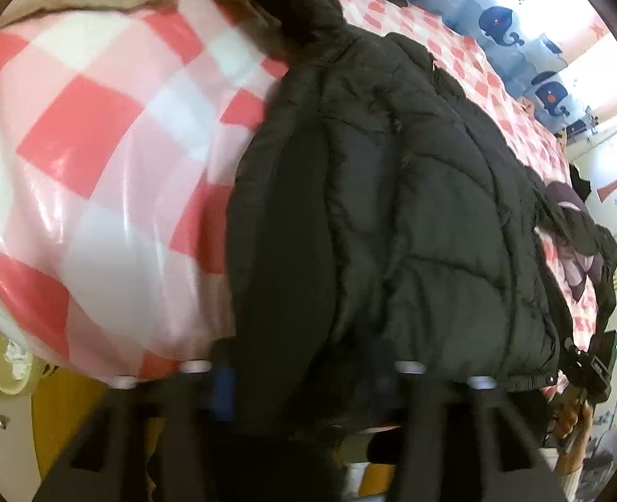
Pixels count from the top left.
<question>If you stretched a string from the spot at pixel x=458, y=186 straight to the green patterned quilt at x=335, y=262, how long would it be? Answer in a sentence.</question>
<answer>I can't find the green patterned quilt in this picture.</answer>
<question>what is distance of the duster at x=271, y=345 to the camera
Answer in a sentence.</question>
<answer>No duster in view, so I can't say.</answer>
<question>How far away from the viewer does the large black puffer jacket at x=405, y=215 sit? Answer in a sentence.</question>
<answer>I'd estimate 0.180 m.</answer>
